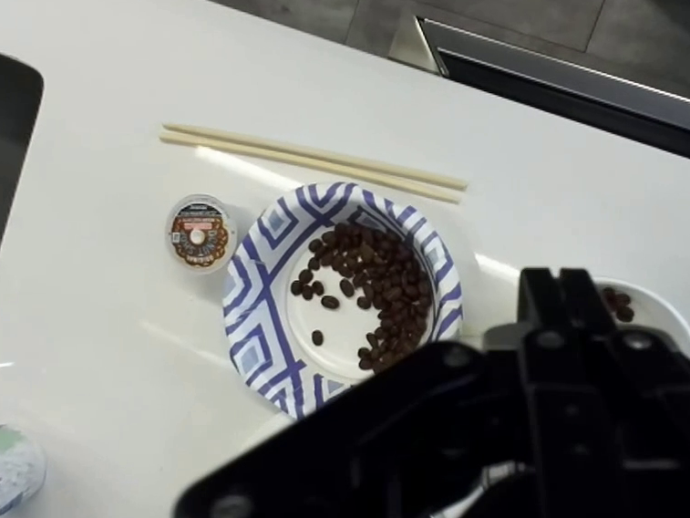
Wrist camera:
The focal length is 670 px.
<question>Range to the spot at pixel (326, 342)?</question>
<answer>roughly 0.446 meters</answer>
<question>depth of the spot at pixel (367, 328)</question>
<answer>roughly 0.435 meters</answer>
<question>i need the depth for the spot at pixel (372, 267)</question>
<answer>roughly 0.429 meters</answer>
